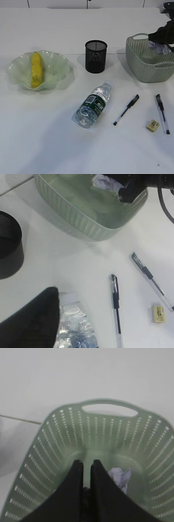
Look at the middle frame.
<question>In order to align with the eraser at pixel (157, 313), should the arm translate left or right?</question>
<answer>Right</answer>
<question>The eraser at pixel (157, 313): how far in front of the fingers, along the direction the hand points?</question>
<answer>10.9 inches</answer>
